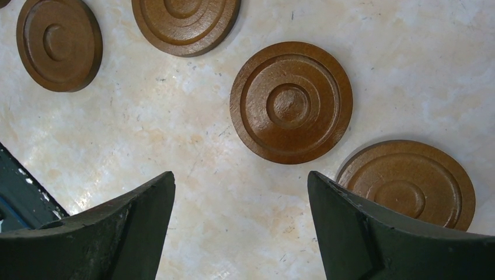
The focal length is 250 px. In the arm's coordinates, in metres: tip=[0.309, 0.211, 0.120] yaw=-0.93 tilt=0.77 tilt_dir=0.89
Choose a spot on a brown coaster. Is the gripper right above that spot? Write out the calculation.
Brown coaster: at (291, 95)
Spot straight below the gripper: (266, 151)
Error right in the picture ≈ 0.022 m
Error up in the picture ≈ 0.052 m
Picture right, in the arm's axes = (cos(yaw), sin(yaw)) = (cos(-0.93), sin(-0.93)) = (0.598, -0.802)
Picture up, in the arm's axes = (-sin(yaw), cos(yaw)) = (0.802, 0.598)
Move = error right × picture right + error up × picture up = 0.022 × (0.598, -0.802) + 0.052 × (0.802, 0.598) = (0.055, 0.013) m
New position = tip + move = (0.309, 0.211) + (0.055, 0.013) = (0.364, 0.224) m
Distance to move = √(0.055² + 0.013²) = 0.057 m
Lined up (within 0.02 m)? 0.057 ≥ 0.02, so no
